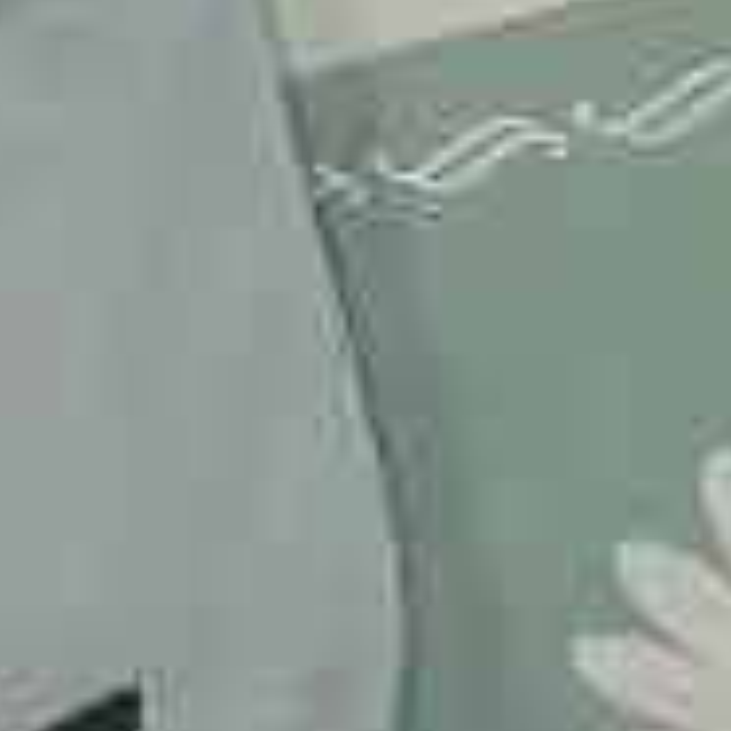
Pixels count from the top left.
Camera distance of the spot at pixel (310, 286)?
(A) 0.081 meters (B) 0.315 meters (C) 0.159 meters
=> (B) 0.315 meters
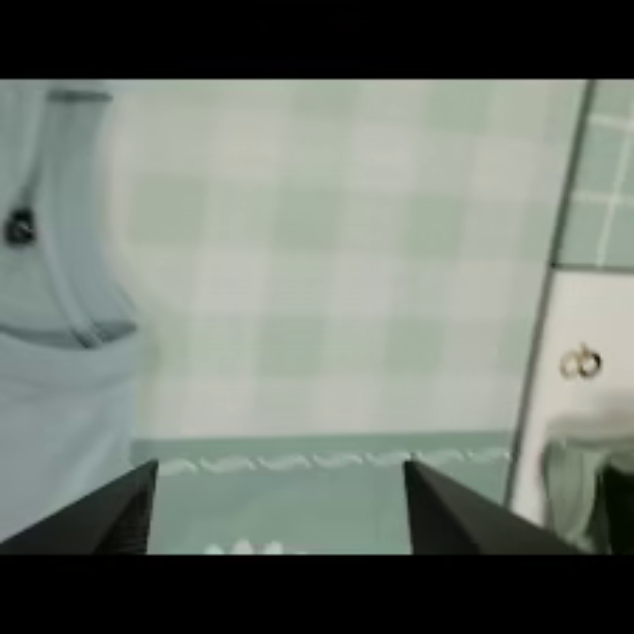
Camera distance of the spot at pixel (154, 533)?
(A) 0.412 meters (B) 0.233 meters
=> (A) 0.412 meters
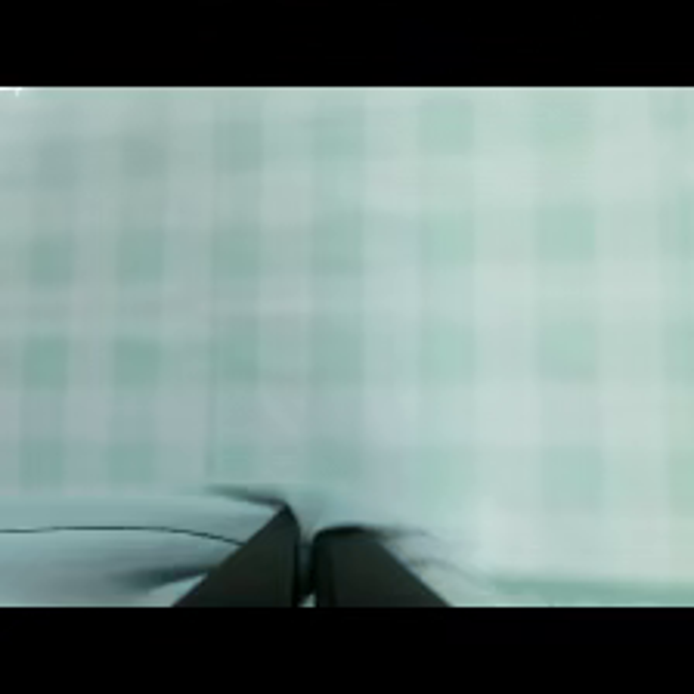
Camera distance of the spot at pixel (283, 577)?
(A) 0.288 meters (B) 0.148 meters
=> (B) 0.148 meters
